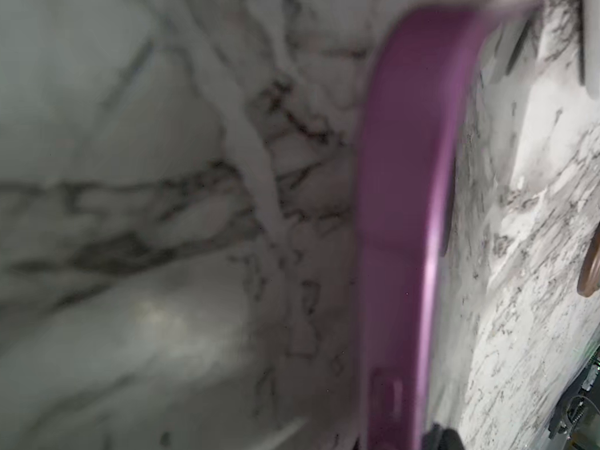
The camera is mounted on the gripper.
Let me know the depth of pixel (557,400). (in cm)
38.9 cm.

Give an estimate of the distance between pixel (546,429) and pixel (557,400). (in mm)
46 mm.

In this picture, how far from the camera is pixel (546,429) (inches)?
16.1 in.

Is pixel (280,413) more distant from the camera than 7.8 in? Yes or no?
No.

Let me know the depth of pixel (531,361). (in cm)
21.7 cm.

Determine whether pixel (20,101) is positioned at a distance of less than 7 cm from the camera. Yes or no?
Yes.

